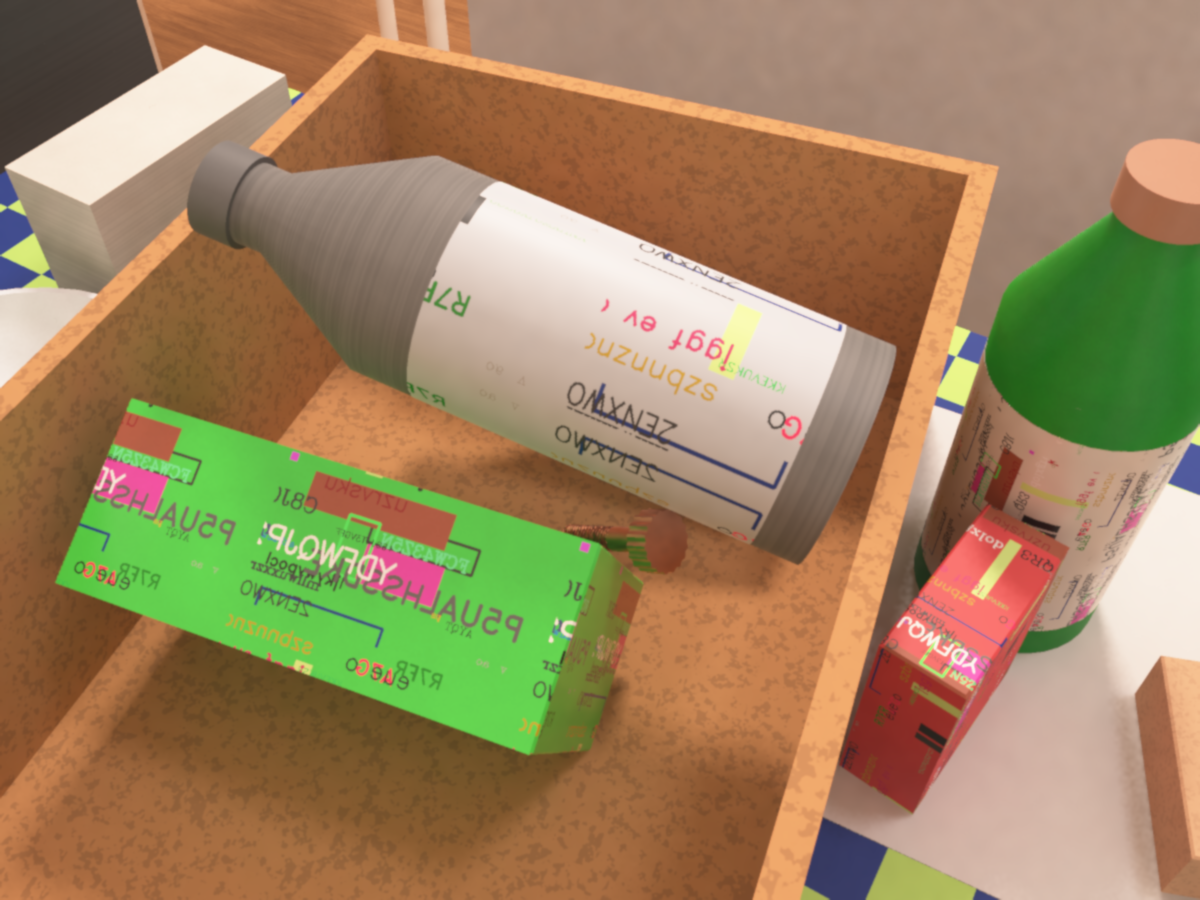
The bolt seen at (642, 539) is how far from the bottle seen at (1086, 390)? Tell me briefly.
134mm

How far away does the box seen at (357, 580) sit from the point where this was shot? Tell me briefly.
About 334mm.

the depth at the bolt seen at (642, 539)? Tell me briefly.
Approximately 337mm.

